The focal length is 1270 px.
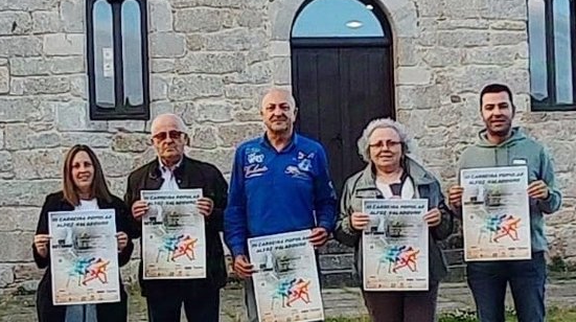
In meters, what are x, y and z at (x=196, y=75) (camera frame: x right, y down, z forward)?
(-0.95, -0.88, 13.18)

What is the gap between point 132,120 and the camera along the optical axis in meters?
13.1

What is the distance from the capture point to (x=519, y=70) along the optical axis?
13.9m

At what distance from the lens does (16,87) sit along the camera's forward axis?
12.8 m

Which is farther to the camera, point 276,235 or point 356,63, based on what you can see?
point 356,63

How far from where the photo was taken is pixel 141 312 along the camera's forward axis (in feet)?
36.6

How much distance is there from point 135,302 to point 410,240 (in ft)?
21.4

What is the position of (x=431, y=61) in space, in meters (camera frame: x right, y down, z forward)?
(1.52, -1.06, 13.69)

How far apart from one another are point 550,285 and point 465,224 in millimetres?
7197

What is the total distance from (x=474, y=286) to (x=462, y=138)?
305 inches

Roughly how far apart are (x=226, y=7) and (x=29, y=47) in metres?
2.07

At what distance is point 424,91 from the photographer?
44.8 feet

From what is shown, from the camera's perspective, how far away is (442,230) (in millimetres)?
6016

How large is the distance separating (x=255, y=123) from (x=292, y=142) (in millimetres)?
7373

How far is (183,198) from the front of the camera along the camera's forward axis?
5.97 m

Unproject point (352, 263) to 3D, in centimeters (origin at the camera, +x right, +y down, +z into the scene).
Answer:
(66, 106, 1312)

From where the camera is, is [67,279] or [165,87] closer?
[67,279]

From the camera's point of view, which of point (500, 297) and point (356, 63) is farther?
point (356, 63)

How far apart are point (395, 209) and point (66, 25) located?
25.4ft

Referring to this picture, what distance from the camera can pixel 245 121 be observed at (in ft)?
43.6

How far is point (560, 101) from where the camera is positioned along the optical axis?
14.2m
